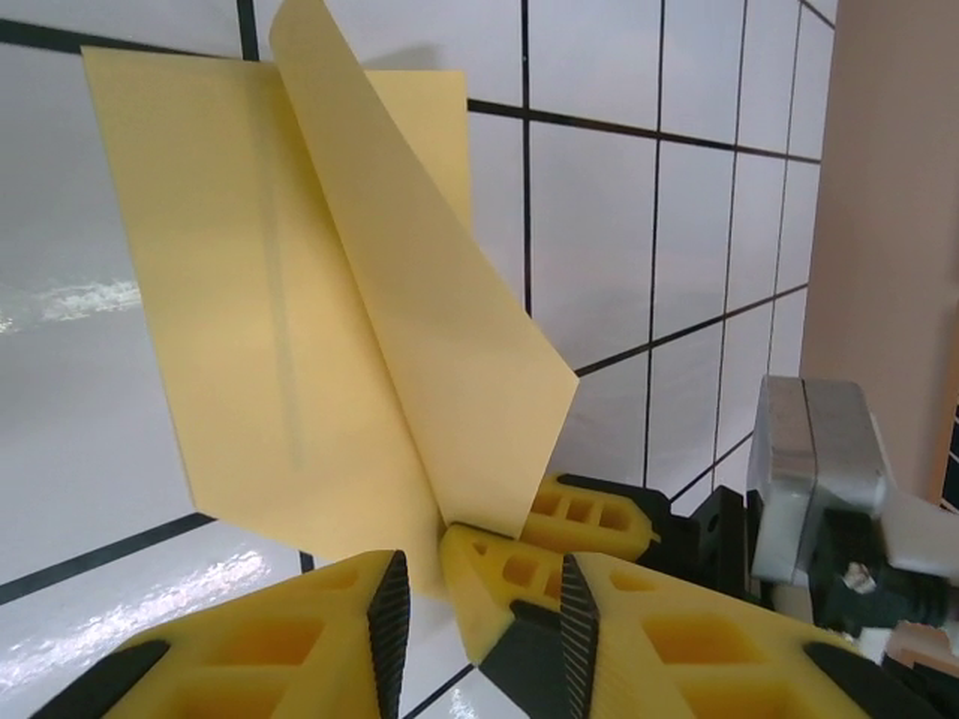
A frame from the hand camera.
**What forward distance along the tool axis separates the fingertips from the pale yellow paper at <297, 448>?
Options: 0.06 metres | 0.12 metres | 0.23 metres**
0.06 metres

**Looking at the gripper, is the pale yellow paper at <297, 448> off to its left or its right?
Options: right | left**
left

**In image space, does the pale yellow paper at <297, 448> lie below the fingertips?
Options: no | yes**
no

